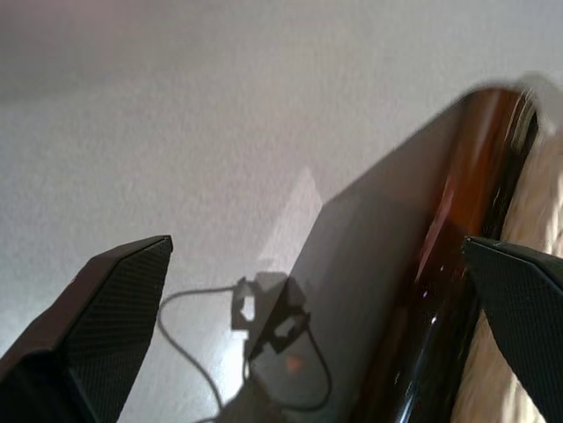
point (374, 70) z distance from camera - 69.0 cm
sensor-to-point (556, 90) distance - 68.3 cm
range to point (191, 271) - 55.1 cm
estimated depth of point (193, 382) - 49.9 cm
point (248, 97) vs point (93, 319) farther - point (248, 97)
real distance point (507, 174) to point (556, 90) - 65.9 cm
